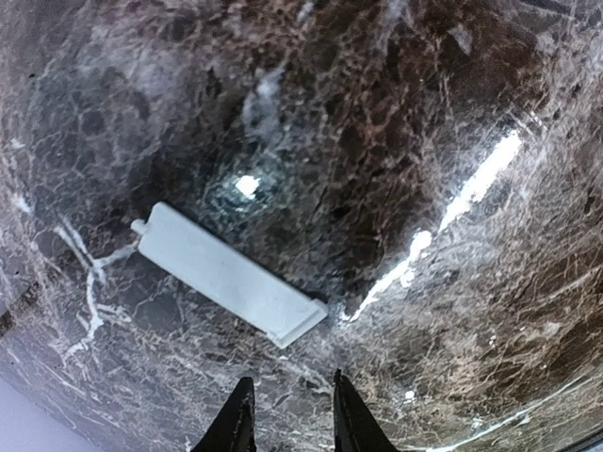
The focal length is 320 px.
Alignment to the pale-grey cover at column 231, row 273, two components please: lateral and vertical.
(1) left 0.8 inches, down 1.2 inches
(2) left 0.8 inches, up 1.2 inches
2
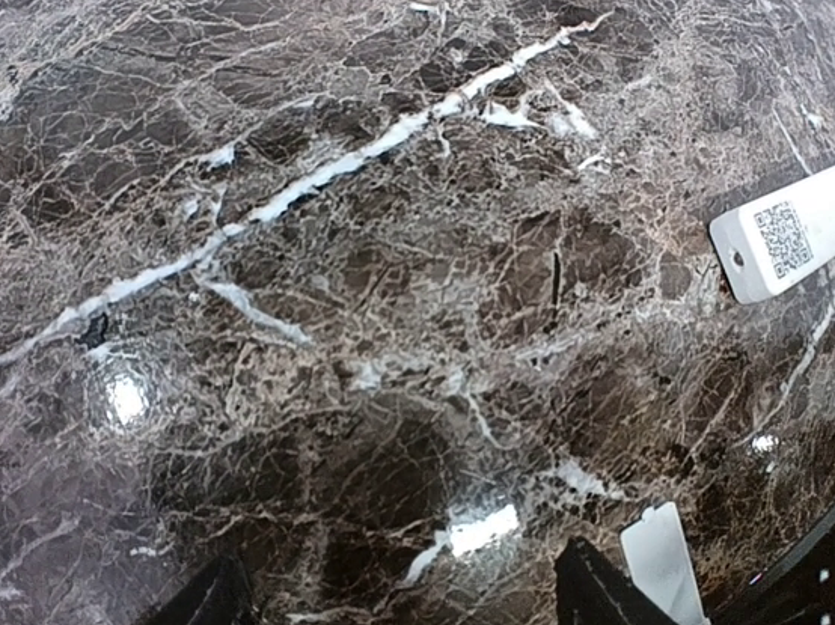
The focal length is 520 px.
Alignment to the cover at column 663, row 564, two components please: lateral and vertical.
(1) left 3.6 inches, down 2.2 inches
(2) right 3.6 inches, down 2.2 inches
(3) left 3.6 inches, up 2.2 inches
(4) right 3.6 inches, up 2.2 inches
2
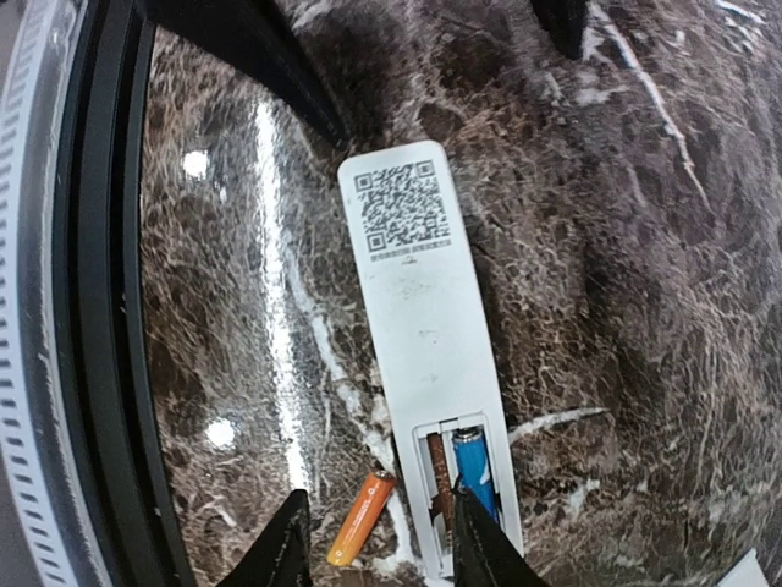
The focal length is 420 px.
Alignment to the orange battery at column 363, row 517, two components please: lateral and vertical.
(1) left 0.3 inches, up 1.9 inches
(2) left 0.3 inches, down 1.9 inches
2
